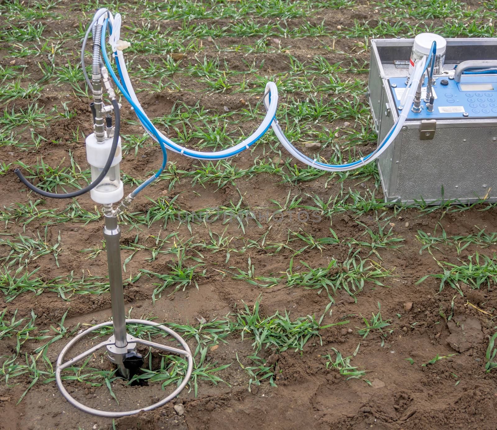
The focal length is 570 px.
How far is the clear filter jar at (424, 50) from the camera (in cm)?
310.2
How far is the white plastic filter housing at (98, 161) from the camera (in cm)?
188.8
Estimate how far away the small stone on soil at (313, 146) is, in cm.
369.1
